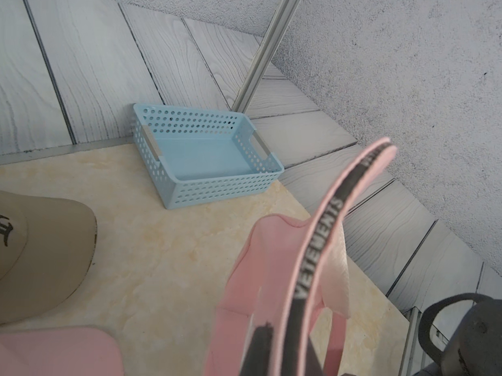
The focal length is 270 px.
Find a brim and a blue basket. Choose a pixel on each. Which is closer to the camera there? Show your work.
Brim: at (48, 272), depth ≈ 33.4 cm
Blue basket: at (210, 159), depth ≈ 65.7 cm
Comparison: 33.4 < 65.7
Answer: brim
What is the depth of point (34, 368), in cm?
29.3
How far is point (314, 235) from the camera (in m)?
0.073
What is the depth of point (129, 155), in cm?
54.4
